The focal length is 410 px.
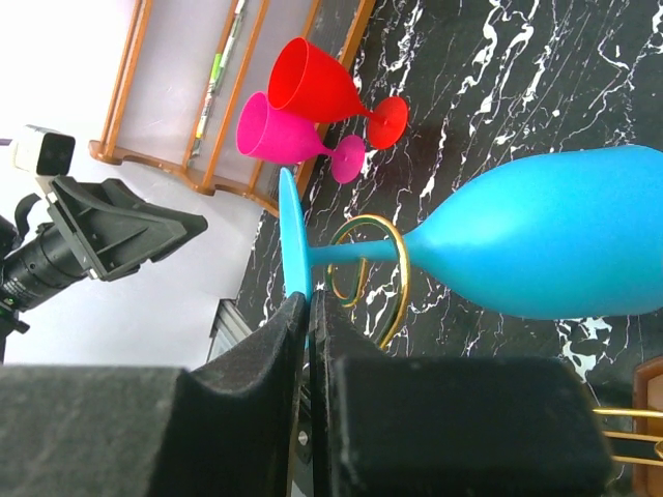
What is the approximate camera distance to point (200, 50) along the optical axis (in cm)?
67.1

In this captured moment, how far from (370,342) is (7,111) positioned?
717 millimetres

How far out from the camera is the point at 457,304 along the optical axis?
0.44 m

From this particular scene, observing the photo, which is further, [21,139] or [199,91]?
[199,91]

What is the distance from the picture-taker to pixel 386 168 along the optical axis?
0.55 meters

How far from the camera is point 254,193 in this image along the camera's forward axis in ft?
2.48

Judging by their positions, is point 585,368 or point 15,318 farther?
point 15,318

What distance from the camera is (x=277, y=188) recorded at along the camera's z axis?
75.6 centimetres

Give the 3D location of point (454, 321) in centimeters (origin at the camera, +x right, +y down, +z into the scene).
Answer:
(13.2, 7.5, 44.1)

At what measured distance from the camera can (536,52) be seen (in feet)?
1.34

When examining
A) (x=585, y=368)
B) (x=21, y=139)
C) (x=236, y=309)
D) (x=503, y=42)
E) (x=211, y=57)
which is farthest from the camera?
(x=236, y=309)

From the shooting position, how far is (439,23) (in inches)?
20.11

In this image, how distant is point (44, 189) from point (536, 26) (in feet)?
1.67

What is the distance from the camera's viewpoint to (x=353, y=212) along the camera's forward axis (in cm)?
59.3

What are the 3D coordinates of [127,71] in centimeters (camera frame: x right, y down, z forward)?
(-31.3, -27.6, 61.8)

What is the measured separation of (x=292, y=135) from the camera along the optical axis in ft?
1.67

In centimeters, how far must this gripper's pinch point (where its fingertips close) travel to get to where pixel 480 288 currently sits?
7.8

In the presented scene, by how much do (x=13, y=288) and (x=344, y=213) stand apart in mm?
402

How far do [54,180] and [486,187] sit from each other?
1.172ft

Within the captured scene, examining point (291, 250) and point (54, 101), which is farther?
point (54, 101)

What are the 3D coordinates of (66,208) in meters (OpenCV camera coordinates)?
(-0.232, -0.038, 0.353)

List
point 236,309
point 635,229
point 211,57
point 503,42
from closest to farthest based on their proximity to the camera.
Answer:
1. point 635,229
2. point 503,42
3. point 211,57
4. point 236,309

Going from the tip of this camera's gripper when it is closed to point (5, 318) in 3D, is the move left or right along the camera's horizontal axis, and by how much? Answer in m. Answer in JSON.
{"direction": "left", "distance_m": 0.298}

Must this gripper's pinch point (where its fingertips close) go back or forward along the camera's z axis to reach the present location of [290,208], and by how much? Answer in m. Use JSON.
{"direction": "forward", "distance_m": 0.029}

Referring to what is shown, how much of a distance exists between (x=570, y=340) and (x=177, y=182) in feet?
2.17

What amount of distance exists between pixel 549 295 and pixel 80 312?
0.80m

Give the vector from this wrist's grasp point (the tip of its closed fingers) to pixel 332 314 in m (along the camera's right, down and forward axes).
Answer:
(0.008, 0.001, -0.035)
